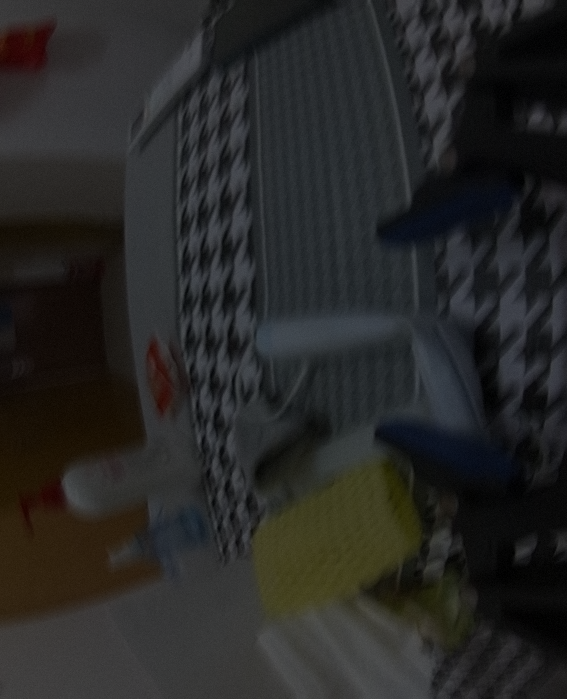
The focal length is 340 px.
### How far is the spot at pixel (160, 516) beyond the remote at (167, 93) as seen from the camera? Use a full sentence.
The depth gap between the remote at (167, 93) and the farther spot at pixel (160, 516) is 96.5 centimeters.

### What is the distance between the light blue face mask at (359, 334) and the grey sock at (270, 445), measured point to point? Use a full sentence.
In the real scene, the light blue face mask at (359, 334) and the grey sock at (270, 445) are separated by 8.3 centimeters, point to point.

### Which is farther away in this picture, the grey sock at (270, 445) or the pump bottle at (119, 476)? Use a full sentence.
Looking at the grey sock at (270, 445) and the pump bottle at (119, 476), the one further back is the pump bottle.

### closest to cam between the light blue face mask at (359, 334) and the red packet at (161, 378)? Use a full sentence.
The nearer to the camera, of the light blue face mask at (359, 334) and the red packet at (161, 378), is the light blue face mask.

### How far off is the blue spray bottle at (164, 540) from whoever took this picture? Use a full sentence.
From the lens, the blue spray bottle at (164, 540) is about 34.1 centimeters away.

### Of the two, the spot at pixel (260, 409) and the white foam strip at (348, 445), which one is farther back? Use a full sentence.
Comparing the spot at pixel (260, 409) with the white foam strip at (348, 445), the object at greater depth is the spot at pixel (260, 409).

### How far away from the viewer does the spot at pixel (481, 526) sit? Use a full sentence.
Looking through the camera, the spot at pixel (481, 526) is about 6.2 centimeters away.

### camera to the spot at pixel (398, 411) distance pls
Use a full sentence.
The distance from the camera to the spot at pixel (398, 411) is 15.5 centimeters.

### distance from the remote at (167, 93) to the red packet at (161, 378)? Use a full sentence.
A straight line from the remote at (167, 93) to the red packet at (161, 378) would be 29.3 centimeters long.

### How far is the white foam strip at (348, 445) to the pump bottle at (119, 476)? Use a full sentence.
Taking depth into account, the white foam strip at (348, 445) and the pump bottle at (119, 476) are 22.9 centimeters apart.

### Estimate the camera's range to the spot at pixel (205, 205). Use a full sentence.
The distance between the camera and the spot at pixel (205, 205) comes out to 26.1 centimeters.

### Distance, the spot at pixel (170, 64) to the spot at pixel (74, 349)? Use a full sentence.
The distance of the spot at pixel (170, 64) from the spot at pixel (74, 349) is about 304.7 centimeters.

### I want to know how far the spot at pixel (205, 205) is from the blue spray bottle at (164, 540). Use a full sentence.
The Euclidean distance from the spot at pixel (205, 205) to the blue spray bottle at (164, 540) measures 36.2 centimeters.

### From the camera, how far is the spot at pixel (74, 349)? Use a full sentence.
The distance between the camera and the spot at pixel (74, 349) comes out to 319.6 centimeters.

